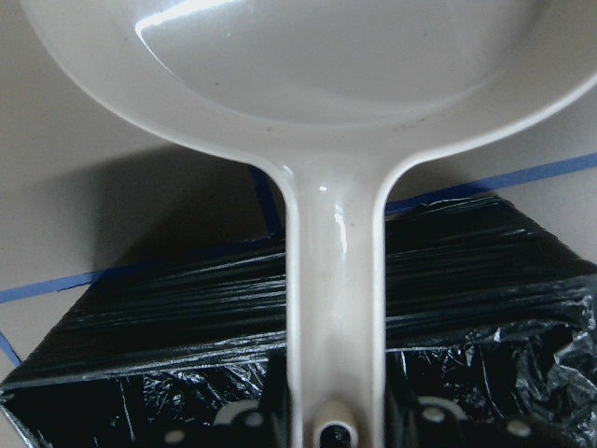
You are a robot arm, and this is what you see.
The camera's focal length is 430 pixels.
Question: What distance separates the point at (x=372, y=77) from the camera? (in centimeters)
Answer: 19.1cm, roughly.

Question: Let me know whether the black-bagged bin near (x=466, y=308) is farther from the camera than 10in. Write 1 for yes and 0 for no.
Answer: 0

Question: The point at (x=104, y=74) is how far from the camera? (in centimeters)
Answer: Somewhere near 16.3cm.

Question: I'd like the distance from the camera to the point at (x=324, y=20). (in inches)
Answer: Close to 7.5in.

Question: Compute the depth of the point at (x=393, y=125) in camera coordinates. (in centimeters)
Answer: The camera is 18.2cm from the point at (x=393, y=125).

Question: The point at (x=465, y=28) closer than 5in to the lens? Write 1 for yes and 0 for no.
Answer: 0

